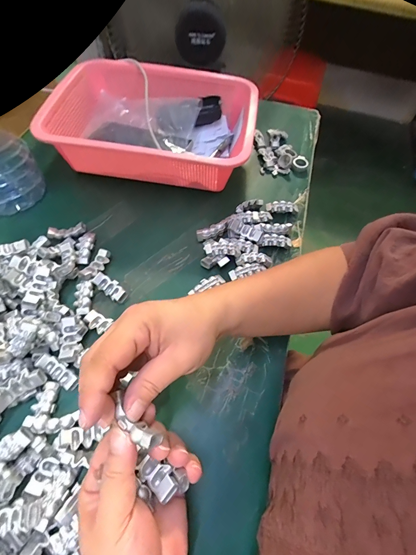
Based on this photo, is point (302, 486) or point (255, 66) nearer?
point (302, 486)

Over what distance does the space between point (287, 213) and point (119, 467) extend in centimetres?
37.3

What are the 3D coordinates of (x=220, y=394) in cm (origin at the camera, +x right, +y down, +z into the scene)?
(1.3, 12.3, 30.4)

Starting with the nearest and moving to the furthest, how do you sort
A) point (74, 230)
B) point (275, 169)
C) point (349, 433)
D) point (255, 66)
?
point (349, 433) → point (74, 230) → point (275, 169) → point (255, 66)

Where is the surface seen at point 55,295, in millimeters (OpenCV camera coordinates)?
(-176, 21, 332)

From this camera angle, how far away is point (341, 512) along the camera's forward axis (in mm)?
160

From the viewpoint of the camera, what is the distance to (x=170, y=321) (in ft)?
0.689

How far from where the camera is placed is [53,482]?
247 millimetres

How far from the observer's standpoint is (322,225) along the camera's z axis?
4.449 feet

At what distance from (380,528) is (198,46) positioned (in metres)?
0.711

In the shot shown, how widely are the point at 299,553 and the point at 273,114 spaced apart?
2.046ft

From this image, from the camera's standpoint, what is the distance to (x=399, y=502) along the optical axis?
145 millimetres

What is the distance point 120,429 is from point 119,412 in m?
0.011

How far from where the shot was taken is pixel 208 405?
0.298 metres

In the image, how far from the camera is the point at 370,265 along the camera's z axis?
27.2 cm

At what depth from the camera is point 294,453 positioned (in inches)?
7.93

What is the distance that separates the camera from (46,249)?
362 millimetres

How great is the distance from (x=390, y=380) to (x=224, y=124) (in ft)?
1.503

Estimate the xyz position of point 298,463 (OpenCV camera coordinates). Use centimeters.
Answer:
(6.1, 12.4, 19.2)

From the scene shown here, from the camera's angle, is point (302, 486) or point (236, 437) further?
point (236, 437)

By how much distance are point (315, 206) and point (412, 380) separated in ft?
4.182

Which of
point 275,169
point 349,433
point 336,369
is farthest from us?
point 275,169
